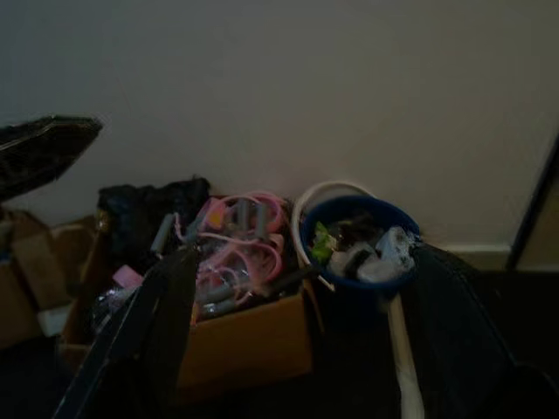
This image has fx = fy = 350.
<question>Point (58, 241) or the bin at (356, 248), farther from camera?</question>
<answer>point (58, 241)</answer>
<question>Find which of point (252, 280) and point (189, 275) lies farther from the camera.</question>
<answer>point (252, 280)</answer>
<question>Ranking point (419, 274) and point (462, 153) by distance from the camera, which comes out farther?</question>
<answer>point (462, 153)</answer>
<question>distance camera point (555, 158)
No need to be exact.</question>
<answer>838 mm</answer>
